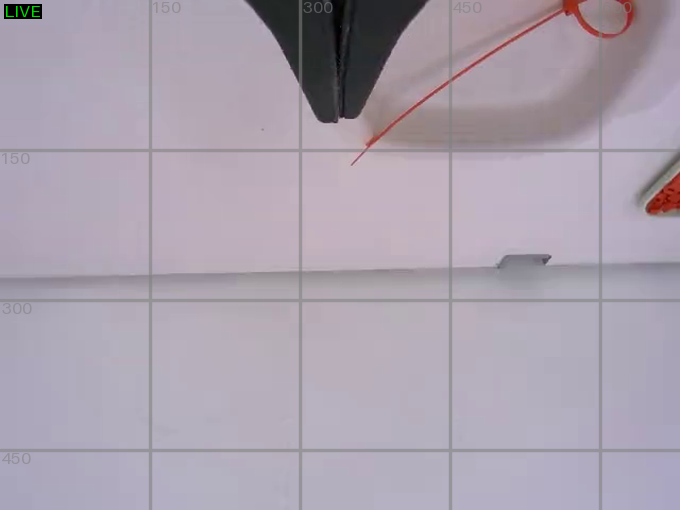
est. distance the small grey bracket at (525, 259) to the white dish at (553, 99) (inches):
11.3
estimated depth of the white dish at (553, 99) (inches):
12.8
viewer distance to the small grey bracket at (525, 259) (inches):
22.3
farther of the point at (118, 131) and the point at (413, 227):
point at (413, 227)
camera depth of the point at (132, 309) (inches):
23.0
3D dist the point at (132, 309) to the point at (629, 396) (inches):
26.0
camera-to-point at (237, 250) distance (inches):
21.0
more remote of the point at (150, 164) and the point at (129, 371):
point at (129, 371)
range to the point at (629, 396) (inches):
20.1
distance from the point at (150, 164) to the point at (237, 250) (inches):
6.7
